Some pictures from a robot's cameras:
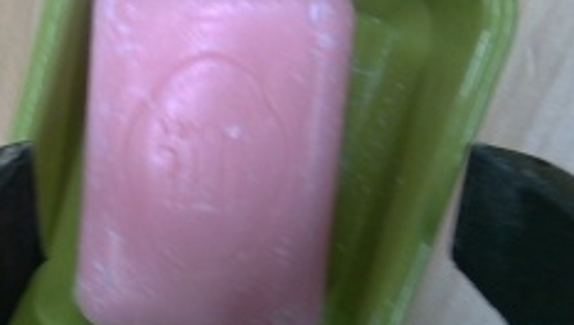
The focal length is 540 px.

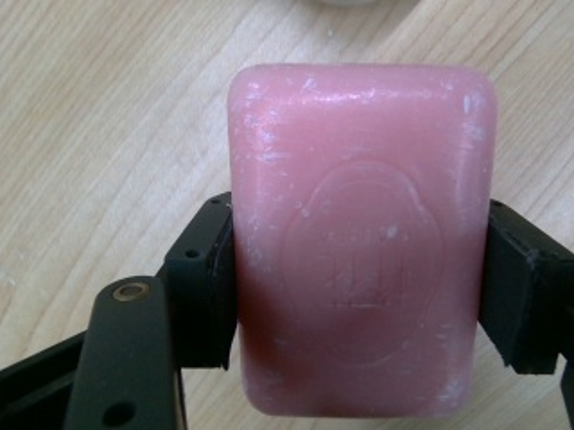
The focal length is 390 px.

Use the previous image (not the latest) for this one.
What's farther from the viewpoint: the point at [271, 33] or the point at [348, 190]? It would be the point at [348, 190].
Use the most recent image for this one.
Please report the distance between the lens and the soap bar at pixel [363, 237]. 6.6 cm or so.
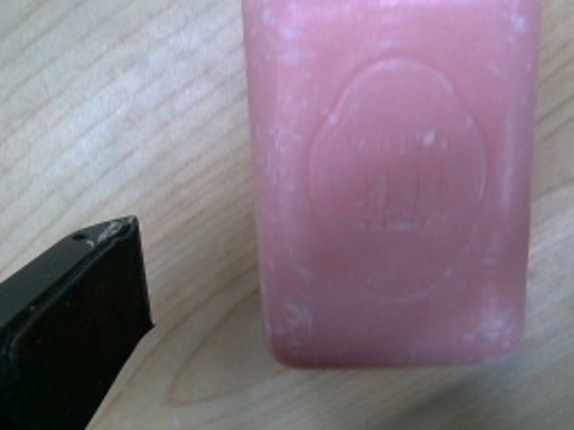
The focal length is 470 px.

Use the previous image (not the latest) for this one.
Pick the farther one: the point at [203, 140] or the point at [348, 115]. I'd go with the point at [203, 140].
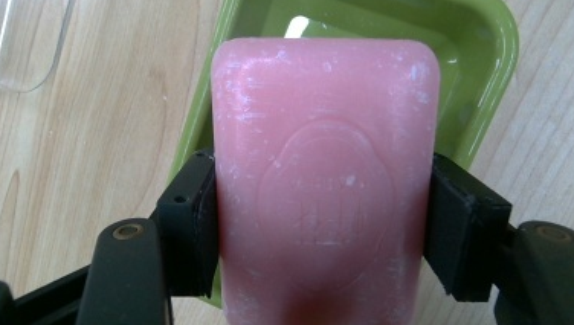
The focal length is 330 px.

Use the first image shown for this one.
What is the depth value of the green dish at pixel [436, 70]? The depth is 12.1 cm.
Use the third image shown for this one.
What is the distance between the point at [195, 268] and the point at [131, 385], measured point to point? It's about 3.8 cm.
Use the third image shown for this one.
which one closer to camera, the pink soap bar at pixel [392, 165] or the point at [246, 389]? The pink soap bar at pixel [392, 165] is closer.
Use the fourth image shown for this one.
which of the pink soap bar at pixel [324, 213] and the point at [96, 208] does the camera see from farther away The point at [96, 208], I'd say.
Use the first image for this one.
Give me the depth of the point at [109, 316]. Maybe 10.5 cm.
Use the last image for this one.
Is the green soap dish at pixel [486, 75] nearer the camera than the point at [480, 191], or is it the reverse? It looks like the point at [480, 191] is nearer.
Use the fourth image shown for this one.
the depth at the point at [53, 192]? Close to 16.4 cm.
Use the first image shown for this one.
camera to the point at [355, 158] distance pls Roughly 13.1 cm.
